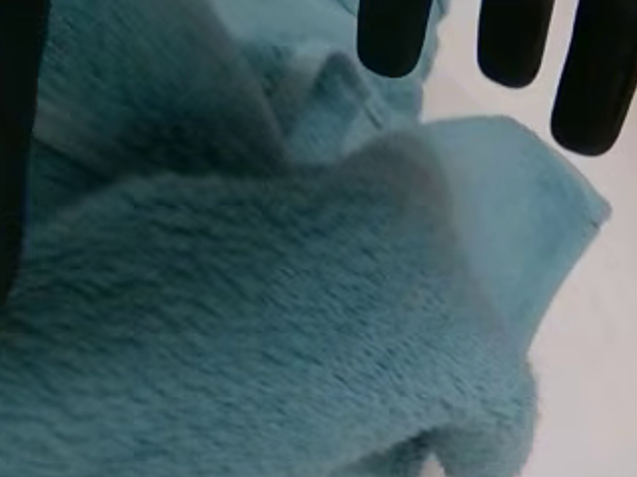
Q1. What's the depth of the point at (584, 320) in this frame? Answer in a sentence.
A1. That's 402 mm.

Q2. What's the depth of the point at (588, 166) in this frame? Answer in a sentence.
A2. That's 480 mm.

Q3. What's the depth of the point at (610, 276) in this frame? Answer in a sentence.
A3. That's 443 mm.

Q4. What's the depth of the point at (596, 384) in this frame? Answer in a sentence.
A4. That's 386 mm.

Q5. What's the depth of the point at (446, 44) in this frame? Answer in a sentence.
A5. That's 405 mm.

